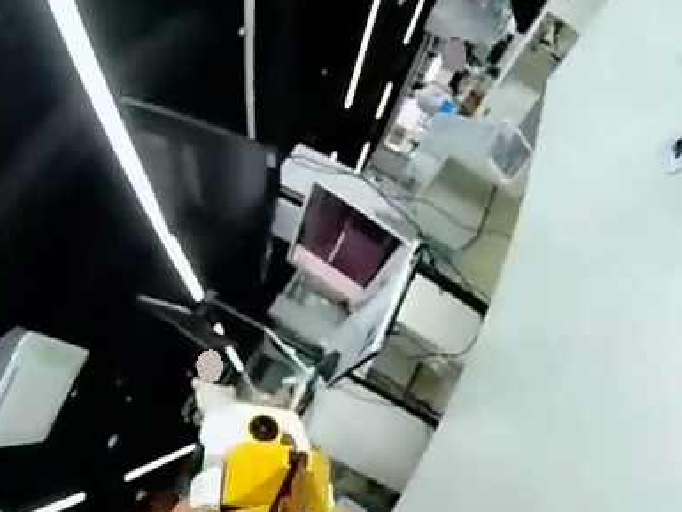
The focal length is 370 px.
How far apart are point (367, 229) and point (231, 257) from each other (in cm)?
48.3

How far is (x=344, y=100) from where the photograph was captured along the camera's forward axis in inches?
217.55

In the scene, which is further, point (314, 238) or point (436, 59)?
point (436, 59)

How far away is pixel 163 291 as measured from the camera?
3577 millimetres

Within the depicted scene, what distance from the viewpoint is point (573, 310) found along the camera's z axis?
333 mm

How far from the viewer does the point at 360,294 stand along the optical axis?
0.94 meters

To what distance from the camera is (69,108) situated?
1.65m

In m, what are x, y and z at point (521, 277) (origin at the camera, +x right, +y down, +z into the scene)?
(0.265, 0.019, 0.506)

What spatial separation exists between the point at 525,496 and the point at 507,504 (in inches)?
0.83

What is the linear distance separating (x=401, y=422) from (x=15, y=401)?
2568 millimetres

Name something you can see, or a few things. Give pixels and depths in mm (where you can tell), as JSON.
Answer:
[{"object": "large white panel wall", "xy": [619, 392]}, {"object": "pink-screened monitor", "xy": [344, 243], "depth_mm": 832}]

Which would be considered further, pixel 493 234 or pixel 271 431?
pixel 493 234

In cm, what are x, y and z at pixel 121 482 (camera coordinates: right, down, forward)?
(-289.7, 291.1, 365.6)

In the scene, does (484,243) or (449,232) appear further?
(449,232)

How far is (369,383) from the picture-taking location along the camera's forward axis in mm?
1549

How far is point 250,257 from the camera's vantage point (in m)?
0.99

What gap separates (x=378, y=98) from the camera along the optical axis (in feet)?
18.68

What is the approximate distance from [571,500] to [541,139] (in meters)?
0.76
